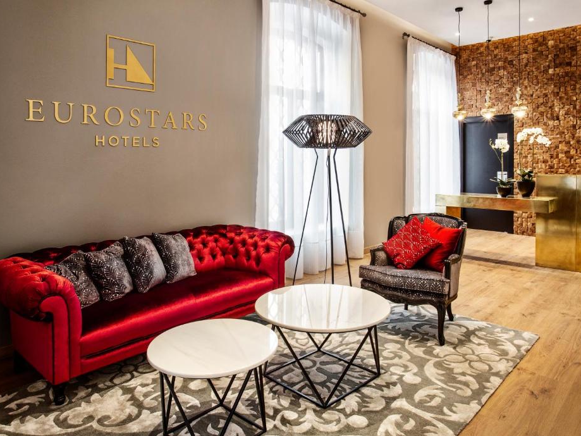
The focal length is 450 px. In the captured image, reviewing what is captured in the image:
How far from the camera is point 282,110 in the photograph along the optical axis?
4.89m

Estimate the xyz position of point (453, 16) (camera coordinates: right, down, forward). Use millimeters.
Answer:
(2485, -3062, 6755)

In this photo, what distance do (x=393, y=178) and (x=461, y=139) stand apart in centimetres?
279

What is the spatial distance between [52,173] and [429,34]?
672 centimetres

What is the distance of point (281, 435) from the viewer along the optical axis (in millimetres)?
2227

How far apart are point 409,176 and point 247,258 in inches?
159

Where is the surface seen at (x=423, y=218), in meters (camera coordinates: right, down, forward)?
(1.23, 0.01, 4.11)

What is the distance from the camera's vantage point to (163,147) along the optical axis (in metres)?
3.98

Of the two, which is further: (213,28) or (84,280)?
(213,28)

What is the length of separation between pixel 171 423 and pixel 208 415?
197mm

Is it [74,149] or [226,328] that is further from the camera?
[74,149]

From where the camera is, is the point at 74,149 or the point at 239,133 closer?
the point at 74,149

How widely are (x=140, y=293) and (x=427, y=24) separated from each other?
6262mm

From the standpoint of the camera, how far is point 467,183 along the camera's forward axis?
8.92m

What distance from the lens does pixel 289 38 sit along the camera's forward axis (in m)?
4.95

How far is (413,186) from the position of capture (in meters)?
7.26

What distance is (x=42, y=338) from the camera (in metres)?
2.57

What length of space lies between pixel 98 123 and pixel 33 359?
181 centimetres

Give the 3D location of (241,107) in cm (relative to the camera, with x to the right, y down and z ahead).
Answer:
(-51, -114, 458)

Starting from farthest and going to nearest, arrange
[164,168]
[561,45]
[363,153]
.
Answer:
1. [561,45]
2. [363,153]
3. [164,168]

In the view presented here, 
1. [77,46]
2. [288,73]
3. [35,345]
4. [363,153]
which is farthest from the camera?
[363,153]

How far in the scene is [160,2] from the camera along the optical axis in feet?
12.7

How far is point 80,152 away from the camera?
11.3 feet
